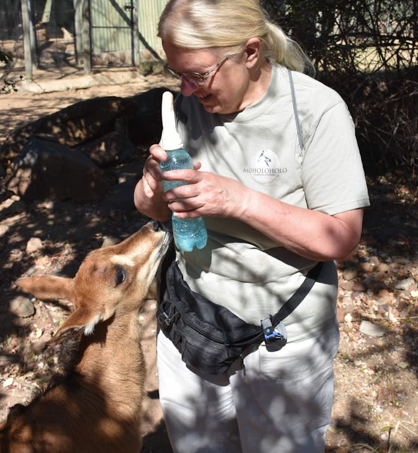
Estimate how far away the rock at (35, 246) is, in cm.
609.0
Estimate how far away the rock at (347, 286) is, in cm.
552.3
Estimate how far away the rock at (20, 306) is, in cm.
507.8
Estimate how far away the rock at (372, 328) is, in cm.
482.8
